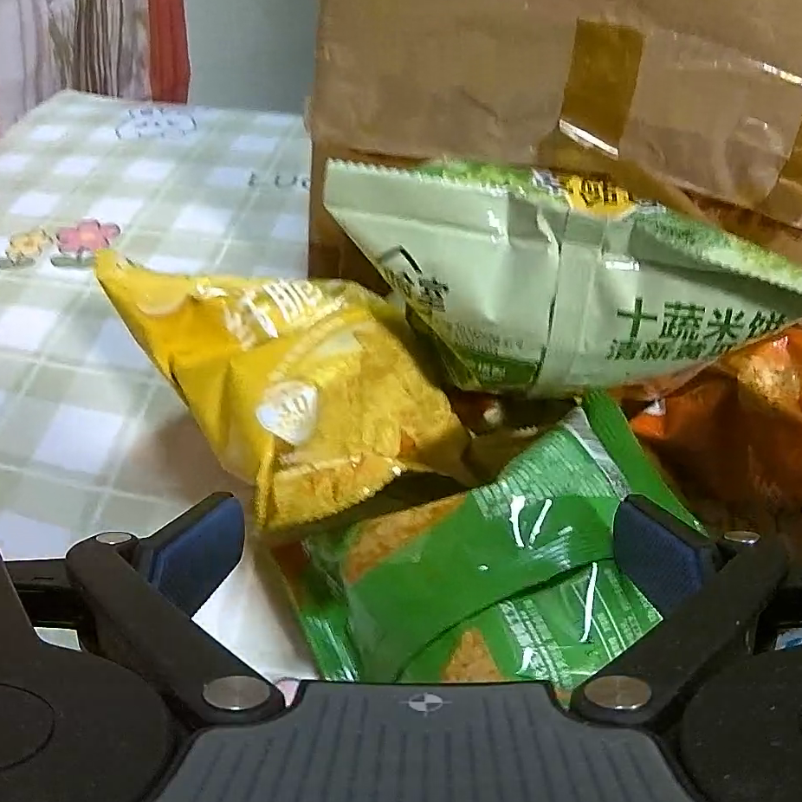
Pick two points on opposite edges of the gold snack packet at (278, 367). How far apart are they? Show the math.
Actual size ≈ 7.1 cm
Edge pixels: (196, 421), (382, 300)
Apparent size = √((382 − 196)² + (421 − 300)²) = 222 px
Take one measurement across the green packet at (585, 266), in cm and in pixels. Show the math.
Actual size ≈ 6.7 cm
Edge pixels: (575, 393), (593, 178)
Apparent size = √((593 − 575)² + (393 − 178)²) = 216 px
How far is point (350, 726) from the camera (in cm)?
5.5
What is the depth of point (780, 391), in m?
0.208
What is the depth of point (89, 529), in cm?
21.3
